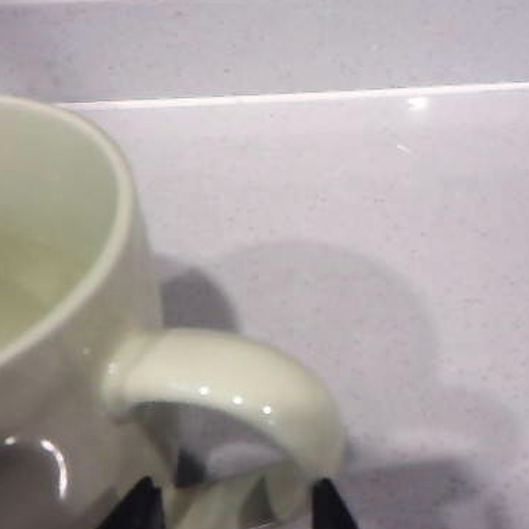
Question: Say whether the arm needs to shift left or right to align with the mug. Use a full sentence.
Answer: The side of the gripper that the mug is on is the left.

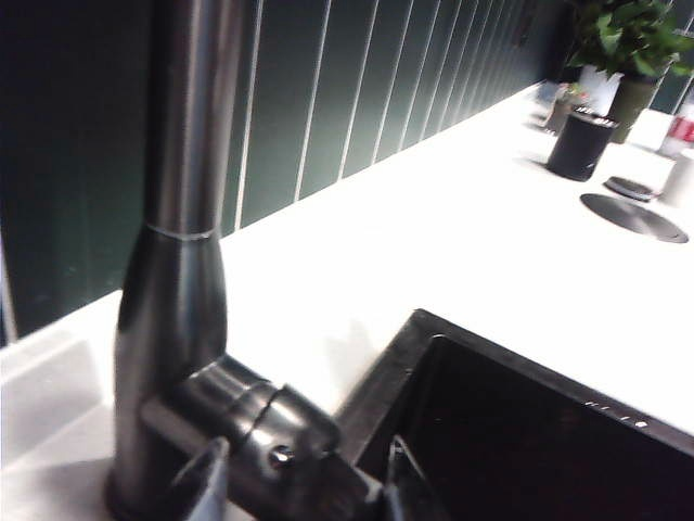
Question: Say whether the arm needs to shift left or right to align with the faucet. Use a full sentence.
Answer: The side of the gripper that the faucet is on is the left.

